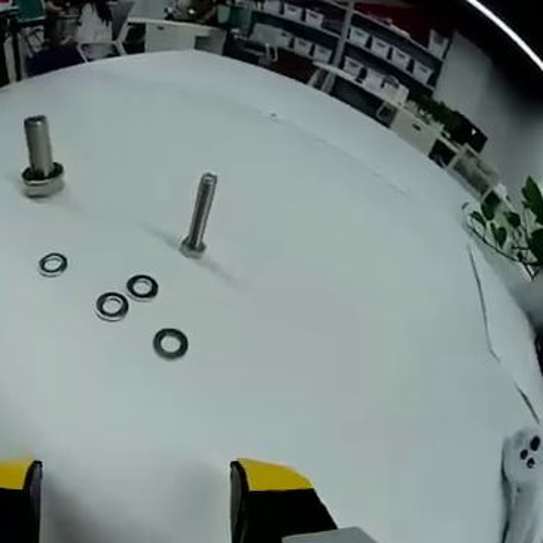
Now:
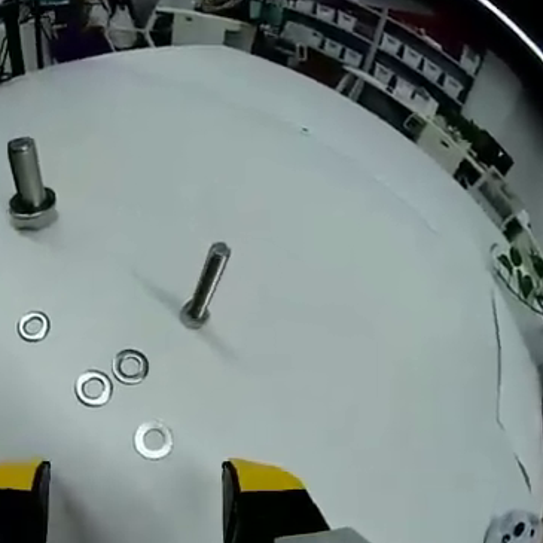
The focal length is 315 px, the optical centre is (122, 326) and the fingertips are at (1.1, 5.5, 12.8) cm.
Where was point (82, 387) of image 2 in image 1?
[101, 306]
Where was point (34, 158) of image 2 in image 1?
[46, 133]
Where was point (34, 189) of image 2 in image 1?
[45, 161]
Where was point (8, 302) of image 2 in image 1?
[26, 249]
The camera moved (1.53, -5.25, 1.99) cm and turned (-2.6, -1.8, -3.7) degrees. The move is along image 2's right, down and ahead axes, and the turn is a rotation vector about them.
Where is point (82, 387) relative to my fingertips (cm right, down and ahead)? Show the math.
Match in image 1: (101, 306)
Lens distortion: small
Corrected for the turn = (101, 306) rotated by (2.6, 1.8, 3.7) degrees = (113, 291)
Shift in y = 291 − 387 = -96 px
Pixels from centre = 291 − 326 = -35 px
Depth = (focal length × move down − pixels from centre × move ahead) ÷ shift = (315 × (-5.25) − (-35) × 1.99) ÷ (-96) = (-1653.75 − (-69.65)) ÷ (-96) = -1584.1 ÷ (-96) = 16.5 cm
Right of the camera = (x − centre x) × depth ÷ focal length = (82 − 122) × 16.5 ÷ 315 = -2.1 cm
Down from the camera = (y − centre y) × depth ÷ focal length = (387 − 326) × 16.5 ÷ 315 = 3.2 cm
Offset = (right, down, depth) − fingertips = (-2.1, 3.2, 16.5) − (1.1, 5.5, 12.8) = (-3.2, -2.3, 3.7) cm
Between the fingers? no
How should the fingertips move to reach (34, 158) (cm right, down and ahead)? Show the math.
Match in image 1: (46, 133)
Lens distortion: too large to triangulate
Depth by eye ≈ 17.8 cm
Right of the camera ≈ -5.7 cm
Down from the camera ≈ -11.0 cm
Offset = (right, down, depth) − fingertips = (-5.7, -11.0, 17.8) − (1.1, 5.5, 12.8) = (-6.8, -16.5, 5.0) cm
Between the fingers? no
